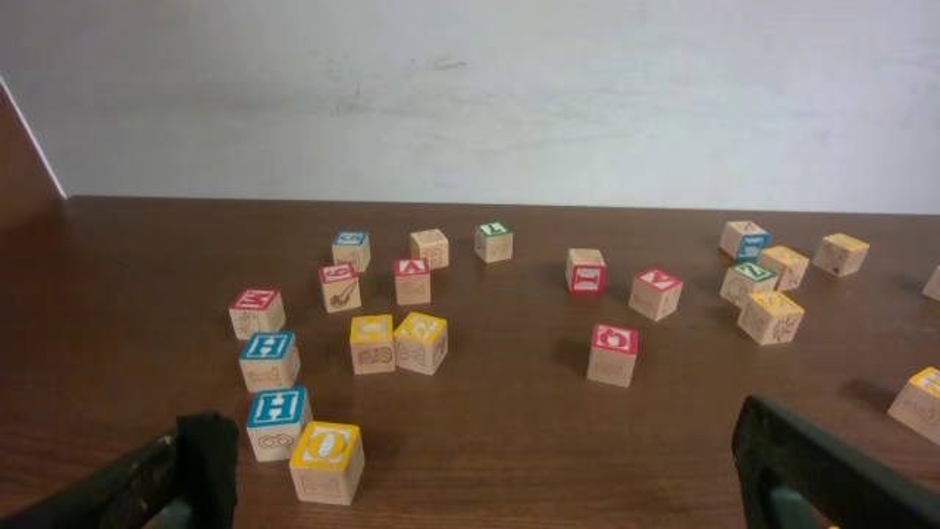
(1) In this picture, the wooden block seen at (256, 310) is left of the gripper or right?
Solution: left
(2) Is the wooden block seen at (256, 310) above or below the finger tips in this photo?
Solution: above
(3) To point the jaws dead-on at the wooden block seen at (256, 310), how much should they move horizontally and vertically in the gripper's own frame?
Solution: 16.5 cm left, 12.0 cm down
